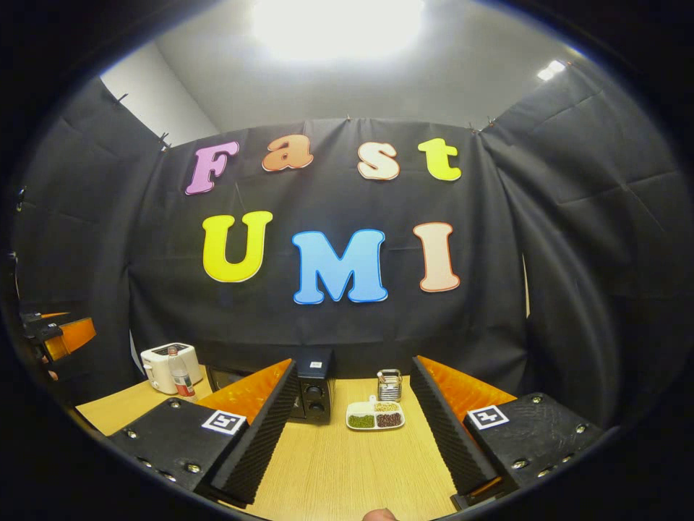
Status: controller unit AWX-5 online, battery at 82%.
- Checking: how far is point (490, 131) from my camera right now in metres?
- Approximately 0.923 m.
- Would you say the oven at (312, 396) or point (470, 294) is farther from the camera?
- Point (470, 294).
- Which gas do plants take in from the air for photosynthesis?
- carbon dioxide
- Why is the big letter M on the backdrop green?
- It's actually blue, not green.
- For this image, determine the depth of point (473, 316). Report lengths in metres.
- Approximately 0.808 m.
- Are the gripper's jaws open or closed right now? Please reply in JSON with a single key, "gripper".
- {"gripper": "open"}
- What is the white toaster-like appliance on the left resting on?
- the wooden table
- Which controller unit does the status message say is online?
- The controller unit that is online is AWX-5.
